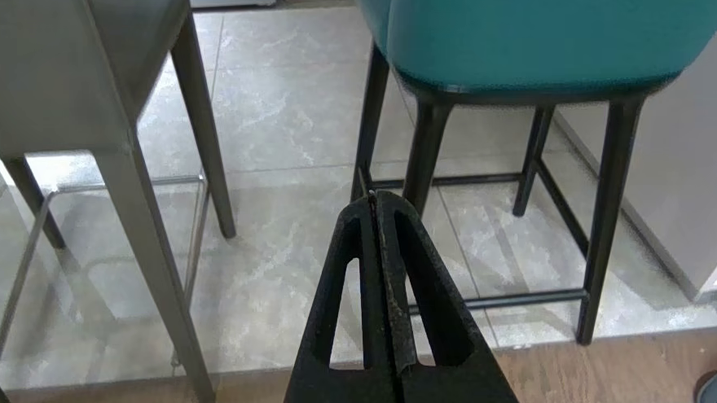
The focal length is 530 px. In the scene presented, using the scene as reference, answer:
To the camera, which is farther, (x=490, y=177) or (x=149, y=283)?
(x=490, y=177)

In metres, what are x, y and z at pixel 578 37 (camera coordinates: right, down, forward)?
(0.231, -0.173, 0.574)

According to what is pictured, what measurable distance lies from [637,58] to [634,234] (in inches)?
30.14

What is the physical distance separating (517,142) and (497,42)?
1027mm

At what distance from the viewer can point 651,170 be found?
3.663 ft

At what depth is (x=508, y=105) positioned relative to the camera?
25.42 inches

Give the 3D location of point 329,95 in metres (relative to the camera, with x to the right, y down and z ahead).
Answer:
(-0.099, -0.347, 1.735)

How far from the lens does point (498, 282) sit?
1.14 meters

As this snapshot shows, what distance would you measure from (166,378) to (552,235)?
903 millimetres

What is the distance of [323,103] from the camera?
5.545 ft

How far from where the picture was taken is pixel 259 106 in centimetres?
167.5

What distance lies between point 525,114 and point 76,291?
1342 millimetres

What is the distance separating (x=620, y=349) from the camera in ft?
3.33

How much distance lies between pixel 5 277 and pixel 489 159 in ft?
4.05

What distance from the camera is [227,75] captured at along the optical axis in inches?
71.68

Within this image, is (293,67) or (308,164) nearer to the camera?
(308,164)

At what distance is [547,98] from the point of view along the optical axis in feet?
2.11

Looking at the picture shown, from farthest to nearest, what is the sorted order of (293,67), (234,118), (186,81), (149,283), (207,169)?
(293,67), (234,118), (207,169), (186,81), (149,283)

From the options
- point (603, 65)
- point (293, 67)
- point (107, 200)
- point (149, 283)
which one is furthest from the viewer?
point (293, 67)

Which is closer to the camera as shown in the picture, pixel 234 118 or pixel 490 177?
pixel 490 177

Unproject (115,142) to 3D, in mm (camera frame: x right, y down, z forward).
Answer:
(-258, -62, 546)

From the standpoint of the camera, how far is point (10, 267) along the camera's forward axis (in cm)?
113.0

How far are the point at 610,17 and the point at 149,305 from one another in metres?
0.95
